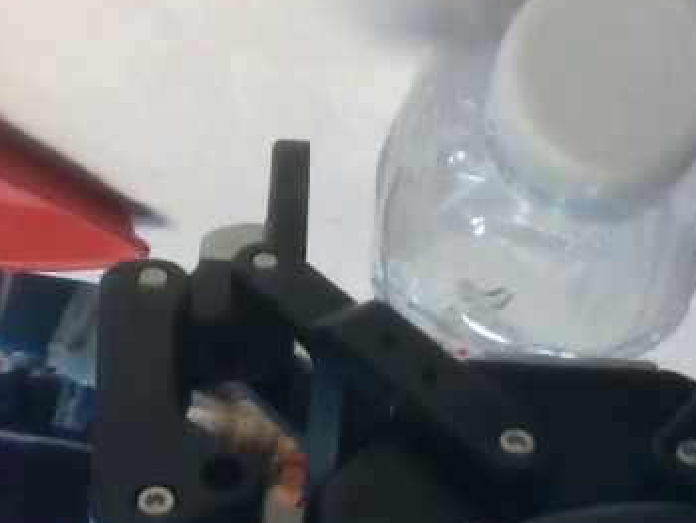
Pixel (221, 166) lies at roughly 0.400 meters from the camera.
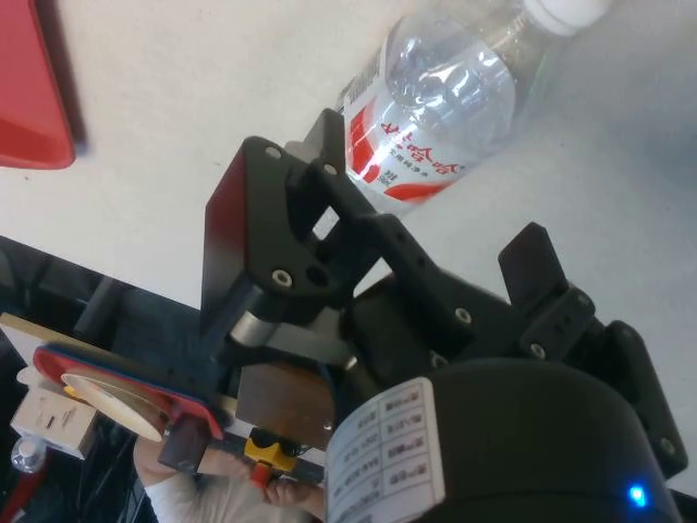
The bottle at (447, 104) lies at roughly 0.246 meters from the camera.
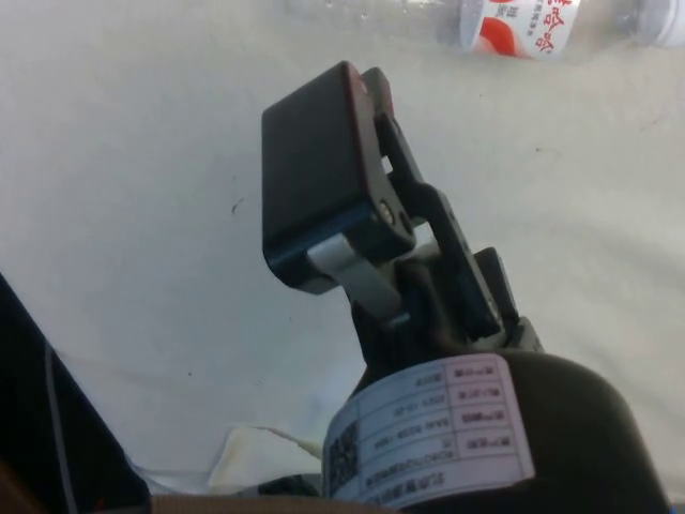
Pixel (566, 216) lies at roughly 0.489 meters from the camera.
